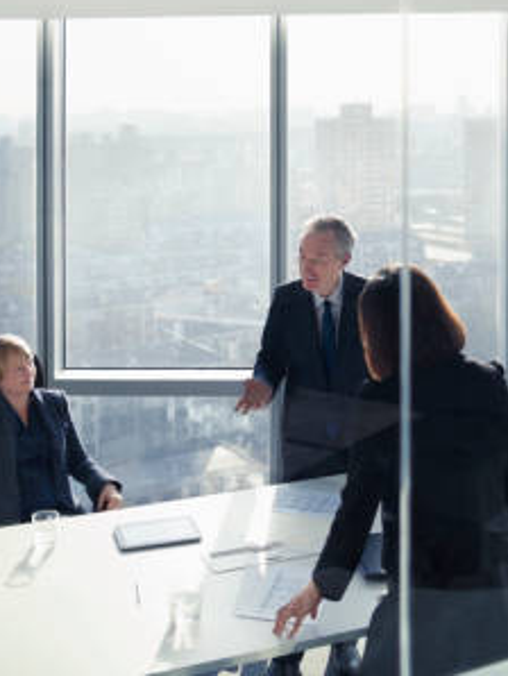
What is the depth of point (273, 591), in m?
2.686
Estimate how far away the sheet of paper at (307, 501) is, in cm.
324.6
